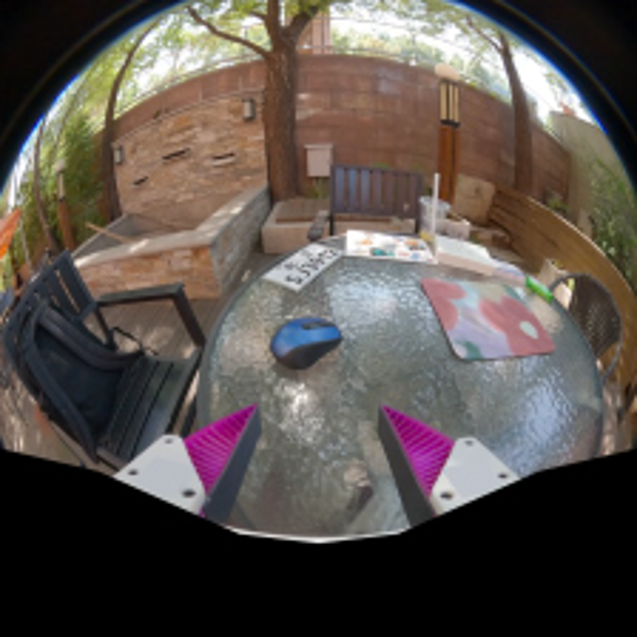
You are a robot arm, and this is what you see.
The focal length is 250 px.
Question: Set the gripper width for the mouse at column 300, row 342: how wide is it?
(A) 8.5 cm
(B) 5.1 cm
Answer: (B) 5.1 cm

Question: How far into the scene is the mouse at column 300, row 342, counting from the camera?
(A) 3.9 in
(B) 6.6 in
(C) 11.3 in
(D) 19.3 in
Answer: (C) 11.3 in

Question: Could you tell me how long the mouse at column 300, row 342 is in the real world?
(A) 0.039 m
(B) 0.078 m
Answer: (B) 0.078 m

